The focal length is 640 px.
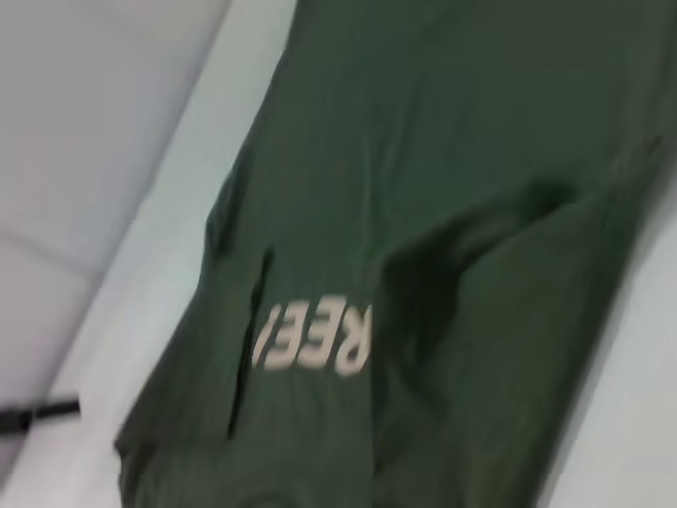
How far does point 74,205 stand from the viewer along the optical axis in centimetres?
93.7

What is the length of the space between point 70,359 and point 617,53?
77.6cm

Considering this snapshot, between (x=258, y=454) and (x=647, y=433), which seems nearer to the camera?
(x=647, y=433)

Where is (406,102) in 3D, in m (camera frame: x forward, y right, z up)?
(0.529, 0.051, 0.127)

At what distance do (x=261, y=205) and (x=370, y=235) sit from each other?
7.94 inches

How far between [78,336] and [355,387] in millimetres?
615

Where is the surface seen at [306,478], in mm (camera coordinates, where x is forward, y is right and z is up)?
(404, -24, -140)

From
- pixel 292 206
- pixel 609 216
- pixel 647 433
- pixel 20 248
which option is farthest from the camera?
pixel 20 248

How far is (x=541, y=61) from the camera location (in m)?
0.42

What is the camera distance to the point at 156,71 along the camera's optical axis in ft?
3.40

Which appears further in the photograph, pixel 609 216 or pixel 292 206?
pixel 292 206

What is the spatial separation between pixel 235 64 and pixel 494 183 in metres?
0.65

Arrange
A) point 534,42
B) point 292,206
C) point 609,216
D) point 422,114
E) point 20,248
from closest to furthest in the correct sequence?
1. point 609,216
2. point 534,42
3. point 422,114
4. point 292,206
5. point 20,248

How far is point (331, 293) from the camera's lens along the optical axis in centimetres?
48.2

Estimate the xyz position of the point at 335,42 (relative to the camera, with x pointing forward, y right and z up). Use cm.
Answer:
(69.8, -0.9, 23.1)

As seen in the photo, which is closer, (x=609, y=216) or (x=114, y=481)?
(x=609, y=216)

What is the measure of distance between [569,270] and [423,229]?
0.13 meters

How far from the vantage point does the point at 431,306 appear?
37.2 centimetres

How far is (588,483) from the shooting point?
274 mm

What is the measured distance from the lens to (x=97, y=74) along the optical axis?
97.6 centimetres

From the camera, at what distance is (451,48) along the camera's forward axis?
517 mm

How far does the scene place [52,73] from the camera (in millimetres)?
933

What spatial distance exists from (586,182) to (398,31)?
32.2cm
